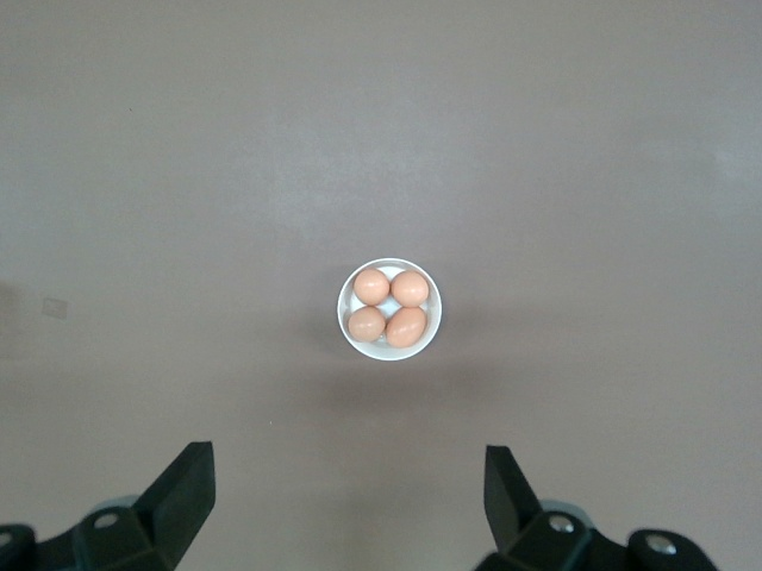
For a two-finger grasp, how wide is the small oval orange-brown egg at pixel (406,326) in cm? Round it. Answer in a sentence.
The breadth of the small oval orange-brown egg at pixel (406,326) is about 4 cm.
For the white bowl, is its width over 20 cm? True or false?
False
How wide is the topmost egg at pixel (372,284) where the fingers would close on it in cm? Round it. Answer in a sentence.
A gripper closing on the topmost egg at pixel (372,284) needs an opening of about 4 cm.
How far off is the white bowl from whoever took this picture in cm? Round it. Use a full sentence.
The distance between the camera and the white bowl comes out to 54 cm.
